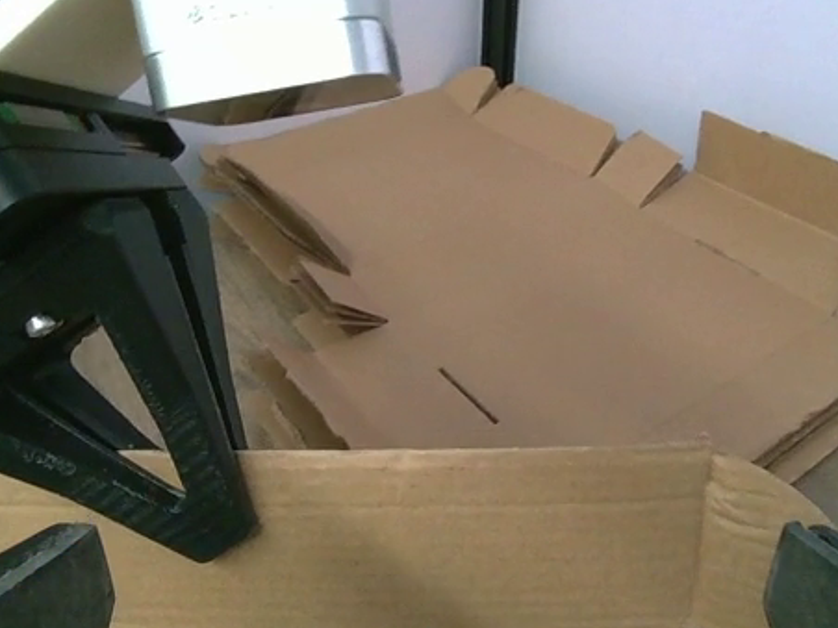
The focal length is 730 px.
Pointing the fingers straight at the small cube-like carton at <449, 599> calls for a shift of 0.3 centimetres right and 6.1 centimetres down.
In this image, the depth of the small cube-like carton at <449, 599> is roughly 16.8 centimetres.
